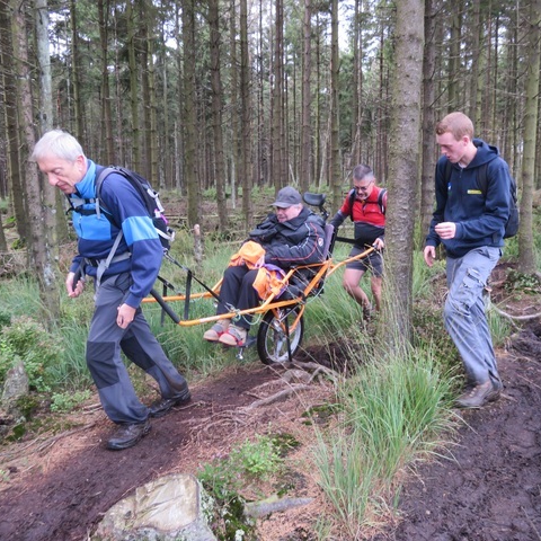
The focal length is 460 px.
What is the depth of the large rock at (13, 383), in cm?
418.8
